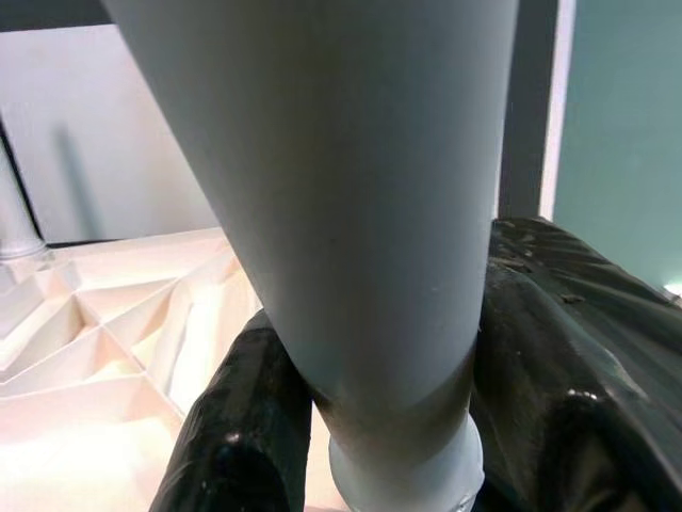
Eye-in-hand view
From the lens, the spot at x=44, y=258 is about 19.7 inches away.
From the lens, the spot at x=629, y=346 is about 12.1 inches away.
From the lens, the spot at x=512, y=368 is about 2.4 inches away.
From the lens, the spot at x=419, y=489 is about 3.3 inches away.
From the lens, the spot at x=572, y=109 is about 28.0 inches away.
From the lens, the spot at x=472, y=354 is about 2.8 inches away.
